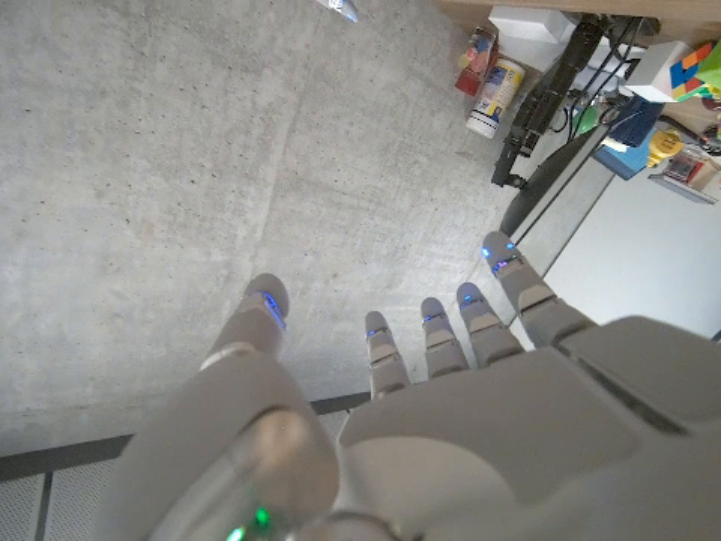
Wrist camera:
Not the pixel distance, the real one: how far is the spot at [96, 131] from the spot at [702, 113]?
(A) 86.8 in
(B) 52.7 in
(B)
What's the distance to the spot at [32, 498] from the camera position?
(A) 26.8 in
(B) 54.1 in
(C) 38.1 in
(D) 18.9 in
(C)
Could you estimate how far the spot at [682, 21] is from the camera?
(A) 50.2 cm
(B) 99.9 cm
(A)
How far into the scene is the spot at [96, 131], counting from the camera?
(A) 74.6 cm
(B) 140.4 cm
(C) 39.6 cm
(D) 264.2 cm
(A)
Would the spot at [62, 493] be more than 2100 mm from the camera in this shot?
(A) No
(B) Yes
(A)
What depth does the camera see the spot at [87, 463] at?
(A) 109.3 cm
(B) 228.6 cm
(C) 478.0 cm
(A)
